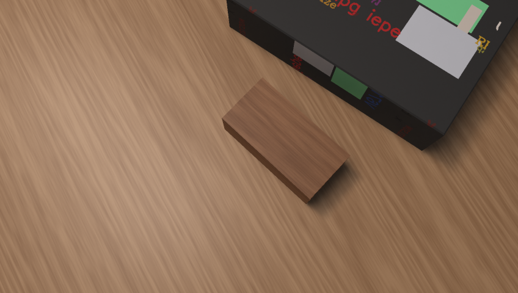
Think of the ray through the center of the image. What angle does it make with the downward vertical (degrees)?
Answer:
about 13 deg
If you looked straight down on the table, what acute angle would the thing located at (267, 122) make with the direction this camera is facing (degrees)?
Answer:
about 47 deg
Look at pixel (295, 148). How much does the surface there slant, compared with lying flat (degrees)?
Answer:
about 0 deg
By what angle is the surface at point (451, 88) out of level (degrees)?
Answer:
about 0 deg
